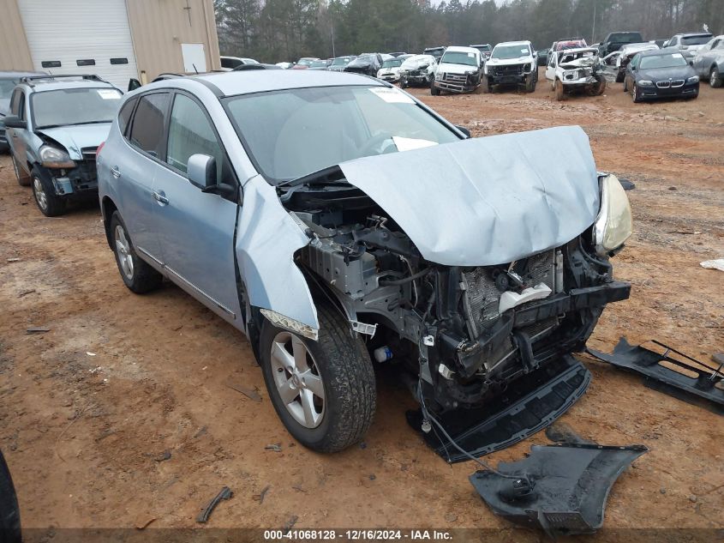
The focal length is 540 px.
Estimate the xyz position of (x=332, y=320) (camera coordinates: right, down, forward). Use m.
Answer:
(-0.15, 0.24, 2.68)

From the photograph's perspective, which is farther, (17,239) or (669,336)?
(17,239)

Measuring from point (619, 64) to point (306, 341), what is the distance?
25748 mm

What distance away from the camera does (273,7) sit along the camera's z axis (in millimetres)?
62625

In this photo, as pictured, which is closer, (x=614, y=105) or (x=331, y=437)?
(x=331, y=437)

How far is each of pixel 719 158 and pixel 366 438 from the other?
10.2 meters

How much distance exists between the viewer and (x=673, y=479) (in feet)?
8.76

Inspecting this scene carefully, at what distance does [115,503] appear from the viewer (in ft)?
8.86

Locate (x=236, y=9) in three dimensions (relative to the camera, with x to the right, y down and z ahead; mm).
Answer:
(-14709, -30619, 62719)

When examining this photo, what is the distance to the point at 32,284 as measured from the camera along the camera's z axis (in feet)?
18.5

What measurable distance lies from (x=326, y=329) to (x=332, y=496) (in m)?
0.82

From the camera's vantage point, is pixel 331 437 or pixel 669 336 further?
pixel 669 336

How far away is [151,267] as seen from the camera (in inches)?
189

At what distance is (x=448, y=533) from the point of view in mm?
2414

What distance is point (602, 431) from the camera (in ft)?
9.90

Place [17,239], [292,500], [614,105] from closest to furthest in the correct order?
1. [292,500]
2. [17,239]
3. [614,105]

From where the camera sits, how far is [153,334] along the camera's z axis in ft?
14.4

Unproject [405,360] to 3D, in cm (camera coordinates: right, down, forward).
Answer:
(23, 48, 287)

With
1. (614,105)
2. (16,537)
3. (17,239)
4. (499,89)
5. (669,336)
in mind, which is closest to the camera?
(16,537)

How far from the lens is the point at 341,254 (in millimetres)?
2482

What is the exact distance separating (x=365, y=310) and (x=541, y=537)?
1.28 metres

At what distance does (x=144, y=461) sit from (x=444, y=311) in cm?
188

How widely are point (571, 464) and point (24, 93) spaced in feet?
31.4
